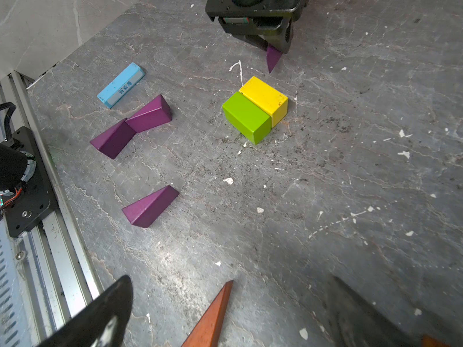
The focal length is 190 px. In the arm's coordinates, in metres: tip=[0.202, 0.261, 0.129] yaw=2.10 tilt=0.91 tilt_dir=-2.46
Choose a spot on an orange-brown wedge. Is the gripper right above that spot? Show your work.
Orange-brown wedge: at (210, 318)
Going straight down, the gripper lands at: (255, 277)
Gap right in the image ~ -0.038 m
Gap up in the image ~ -0.030 m
Image right, in the arm's axes = (cos(yaw), sin(yaw)) = (cos(2.10), sin(2.10)) = (-0.505, 0.863)
Image up, in the arm's axes = (-sin(yaw), cos(yaw)) = (-0.863, -0.505)
Move = gap right * image right + gap up * image up = -0.038 * (-0.505, 0.863) + (-0.030) * (-0.863, -0.505) = (0.045, -0.018) m
Target = tip + move = (0.202, 0.261) + (0.045, -0.018) = (0.247, 0.243) m
Length of the move = sqrt(0.045**2 + (-0.018)**2) = 0.048 m
Lined up (within 0.02 m)? 0.048 >= 0.02, so no
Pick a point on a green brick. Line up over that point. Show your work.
Green brick: at (247, 116)
Going straight down, the gripper lands at: (255, 277)
Gap right in the image ~ -0.001 m
Gap up in the image ~ 0.165 m
Image right, in the arm's axes = (cos(yaw), sin(yaw)) = (cos(2.10), sin(2.10)) = (-0.505, 0.863)
Image up, in the arm's axes = (-sin(yaw), cos(yaw)) = (-0.863, -0.505)
Move = gap right * image right + gap up * image up = -0.001 * (-0.505, 0.863) + 0.165 * (-0.863, -0.505) = (-0.142, -0.084) m
Target = tip + move = (0.202, 0.261) + (-0.142, -0.084) = (0.060, 0.177) m
Length of the move = sqrt((-0.142)**2 + (-0.084)**2) = 0.165 m
Lined up before the move (within 0.02 m)? 0.165 >= 0.02, so no
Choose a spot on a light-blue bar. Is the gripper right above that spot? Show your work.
Light-blue bar: at (120, 84)
Going straight down, the gripper lands at: (255, 277)
Gap right in the image ~ -0.220 m
Gap up in the image ~ 0.274 m
Image right, in the arm's axes = (cos(yaw), sin(yaw)) = (cos(2.10), sin(2.10)) = (-0.505, 0.863)
Image up, in the arm's axes = (-sin(yaw), cos(yaw)) = (-0.863, -0.505)
Move = gap right * image right + gap up * image up = -0.220 * (-0.505, 0.863) + 0.274 * (-0.863, -0.505) = (-0.125, -0.328) m
Target = tip + move = (0.202, 0.261) + (-0.125, -0.328) = (0.077, -0.067) m
Length of the move = sqrt((-0.125)**2 + (-0.328)**2) = 0.351 m
Lined up (within 0.02 m)? 0.351 >= 0.02, so no
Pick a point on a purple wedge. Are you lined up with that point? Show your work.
Purple wedge: at (272, 59)
Going straight down, the gripper lands at: (255, 277)
Gap right in the image ~ 0.035 m
Gap up in the image ~ 0.242 m
Image right, in the arm's axes = (cos(yaw), sin(yaw)) = (cos(2.10), sin(2.10)) = (-0.505, 0.863)
Image up, in the arm's axes = (-sin(yaw), cos(yaw)) = (-0.863, -0.505)
Move = gap right * image right + gap up * image up = 0.035 * (-0.505, 0.863) + 0.242 * (-0.863, -0.505) = (-0.227, -0.092) m
Target = tip + move = (0.202, 0.261) + (-0.227, -0.092) = (-0.025, 0.169) m
Length of the move = sqrt((-0.227)**2 + (-0.092)**2) = 0.245 m
Lined up (within 0.02 m)? 0.245 >= 0.02, so no
